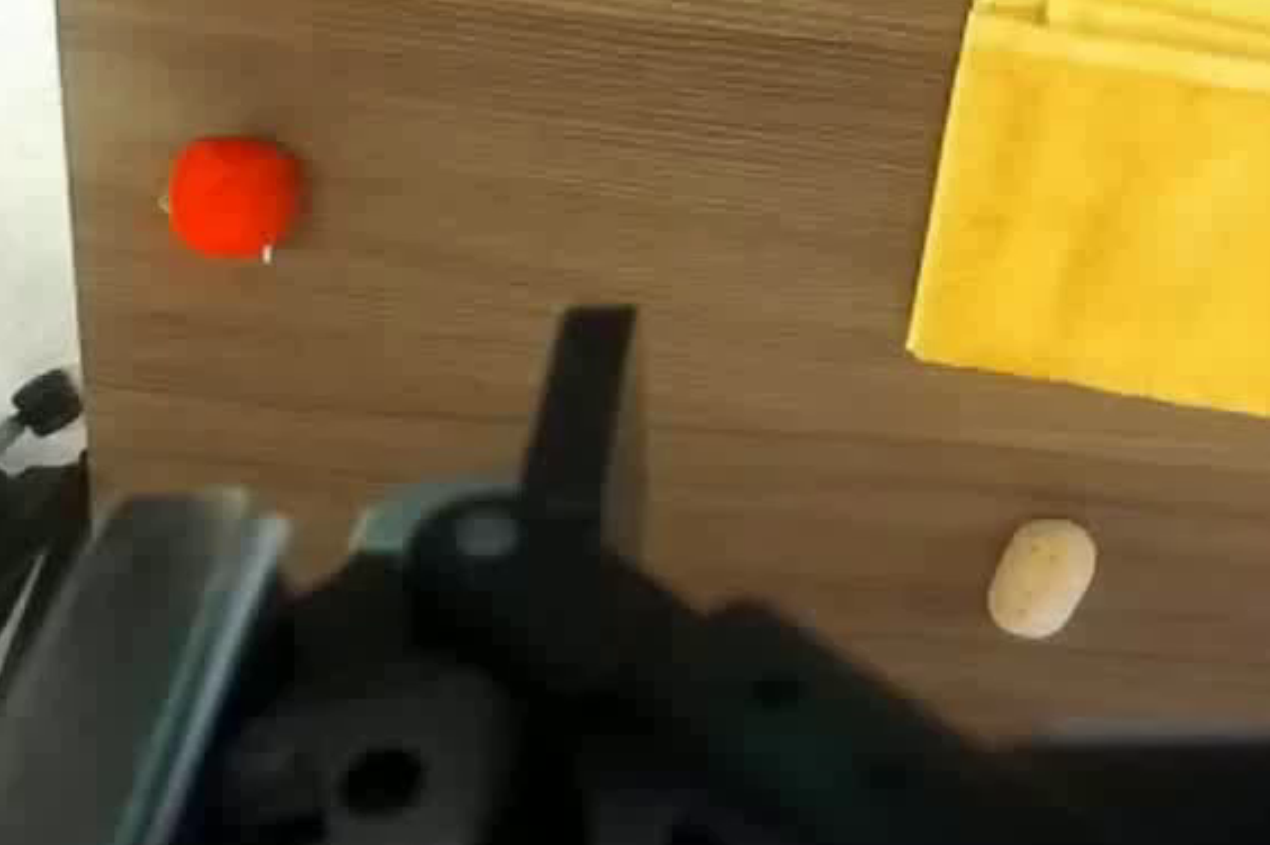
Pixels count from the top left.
Input: Cropping away the half of the image without the red ball, which half would be kept, left or right?
(A) left
(B) right
Output: (A) left
Input: Which of the yellow towel near column 1174, row 210 or the red ball would a compact lightbox more easily hold for photographing?
(A) the yellow towel
(B) the red ball
Output: (B) the red ball
Input: Which of the yellow towel near column 1174, row 210 or the red ball would leave less free room in a box after being packed?
(A) the yellow towel
(B) the red ball
Output: (A) the yellow towel
